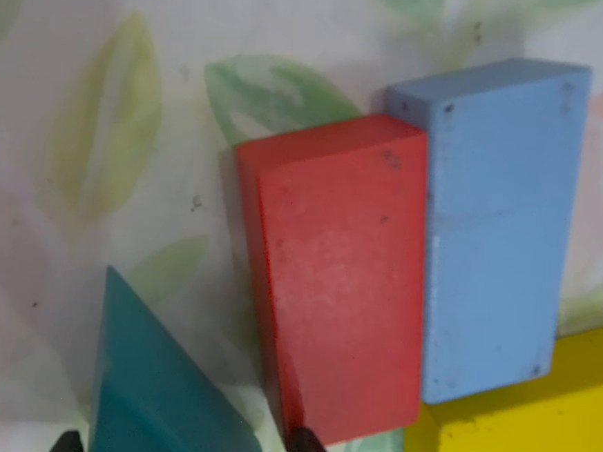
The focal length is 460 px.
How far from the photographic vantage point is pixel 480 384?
0.11 meters

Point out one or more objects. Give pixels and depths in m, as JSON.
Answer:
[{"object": "yellow block", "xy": [547, 419], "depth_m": 0.120}, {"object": "light blue block", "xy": [496, 226], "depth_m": 0.093}, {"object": "teal triangle", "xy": [157, 369], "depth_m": 0.086}, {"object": "red block", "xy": [338, 284], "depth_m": 0.086}]

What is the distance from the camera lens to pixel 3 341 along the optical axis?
0.277ft

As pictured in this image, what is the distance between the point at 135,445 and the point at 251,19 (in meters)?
0.07

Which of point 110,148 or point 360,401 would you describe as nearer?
point 110,148

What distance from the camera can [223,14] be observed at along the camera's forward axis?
7.6 cm

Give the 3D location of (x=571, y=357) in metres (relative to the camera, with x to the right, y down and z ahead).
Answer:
(0.060, 0.028, 0.129)

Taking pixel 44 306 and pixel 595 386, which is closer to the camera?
pixel 44 306

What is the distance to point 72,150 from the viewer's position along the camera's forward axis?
0.07 meters

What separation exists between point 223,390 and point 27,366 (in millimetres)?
43

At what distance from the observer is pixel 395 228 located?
8.6 centimetres

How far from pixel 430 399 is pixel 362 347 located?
0.85 inches

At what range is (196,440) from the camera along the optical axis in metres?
0.08

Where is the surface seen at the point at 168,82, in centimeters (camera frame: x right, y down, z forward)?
(-2.3, -2.4, 7.7)

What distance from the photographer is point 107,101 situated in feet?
0.24

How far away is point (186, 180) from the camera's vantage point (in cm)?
8.5

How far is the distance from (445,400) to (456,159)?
0.161 feet
